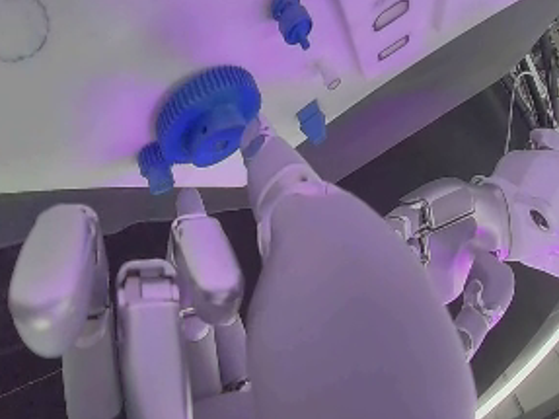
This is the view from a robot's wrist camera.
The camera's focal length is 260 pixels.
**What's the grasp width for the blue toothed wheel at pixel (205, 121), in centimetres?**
5.7 centimetres

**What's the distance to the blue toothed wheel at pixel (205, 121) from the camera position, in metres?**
0.125 metres

